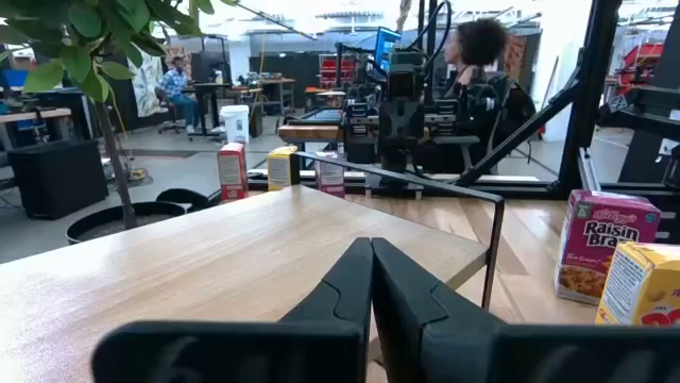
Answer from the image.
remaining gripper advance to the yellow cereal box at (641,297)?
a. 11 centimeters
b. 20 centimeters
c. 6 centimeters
a.
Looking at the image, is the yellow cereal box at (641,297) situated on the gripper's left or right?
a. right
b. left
a.
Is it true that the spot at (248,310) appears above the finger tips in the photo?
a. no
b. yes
a.
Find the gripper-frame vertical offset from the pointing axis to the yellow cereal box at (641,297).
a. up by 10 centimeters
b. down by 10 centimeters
b.
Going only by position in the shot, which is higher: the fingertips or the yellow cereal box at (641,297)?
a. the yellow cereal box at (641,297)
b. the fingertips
b.
